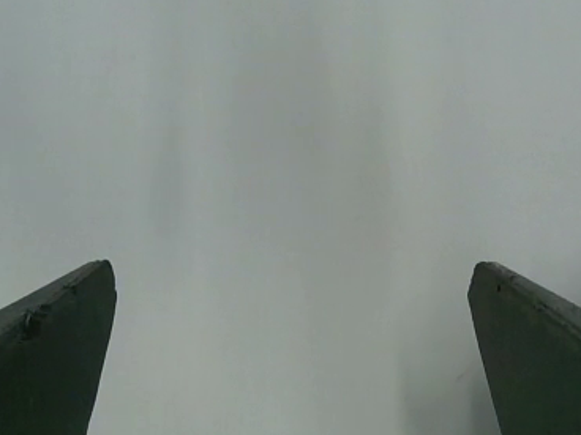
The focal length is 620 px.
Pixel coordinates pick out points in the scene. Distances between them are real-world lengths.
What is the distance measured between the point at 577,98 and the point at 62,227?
0.383 meters

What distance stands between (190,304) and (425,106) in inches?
8.56

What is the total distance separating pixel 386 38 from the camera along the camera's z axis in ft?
1.461

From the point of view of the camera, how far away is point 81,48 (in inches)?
16.41

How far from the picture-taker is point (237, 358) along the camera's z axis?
414 mm

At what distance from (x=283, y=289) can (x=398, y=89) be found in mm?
165

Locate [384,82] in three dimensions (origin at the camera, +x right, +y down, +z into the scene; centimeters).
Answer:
(6.8, -9.7, 44.2)

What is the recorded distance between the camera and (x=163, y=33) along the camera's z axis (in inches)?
16.72

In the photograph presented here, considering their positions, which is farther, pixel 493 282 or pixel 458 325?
pixel 458 325

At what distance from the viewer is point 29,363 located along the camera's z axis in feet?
0.341

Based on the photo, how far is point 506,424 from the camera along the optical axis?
0.417 ft

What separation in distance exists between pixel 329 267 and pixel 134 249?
0.430 ft

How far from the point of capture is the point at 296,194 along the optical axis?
1.400 feet

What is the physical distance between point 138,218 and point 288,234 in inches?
3.98

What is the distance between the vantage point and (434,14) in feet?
1.484

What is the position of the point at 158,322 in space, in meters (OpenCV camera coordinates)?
(-0.087, 0.069, 0.409)

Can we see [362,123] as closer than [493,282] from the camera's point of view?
No

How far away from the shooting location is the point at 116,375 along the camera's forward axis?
1.320 feet

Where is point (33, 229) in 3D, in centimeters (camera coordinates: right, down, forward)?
(-16.7, 0.8, 40.3)

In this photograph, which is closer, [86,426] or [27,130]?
[86,426]

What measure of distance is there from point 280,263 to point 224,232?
43 millimetres
